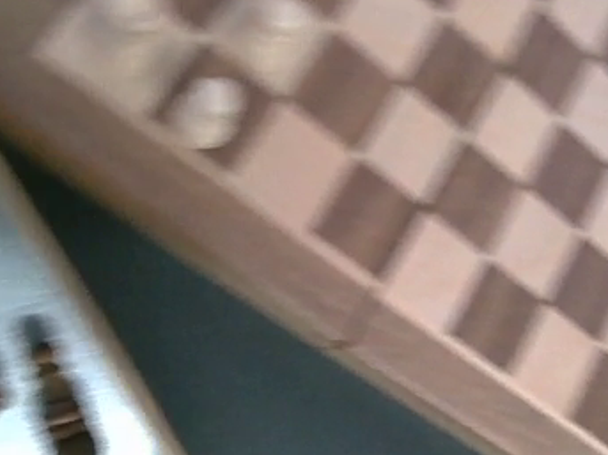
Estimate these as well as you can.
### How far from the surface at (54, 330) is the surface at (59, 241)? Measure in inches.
approx. 1.1 inches

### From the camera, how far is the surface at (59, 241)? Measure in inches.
approx. 8.6 inches

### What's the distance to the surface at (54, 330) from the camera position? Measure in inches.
approx. 8.3 inches

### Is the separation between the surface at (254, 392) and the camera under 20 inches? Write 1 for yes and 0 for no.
1

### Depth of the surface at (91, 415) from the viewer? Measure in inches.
approx. 8.1 inches

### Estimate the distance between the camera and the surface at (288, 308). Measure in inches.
approx. 8.4 inches

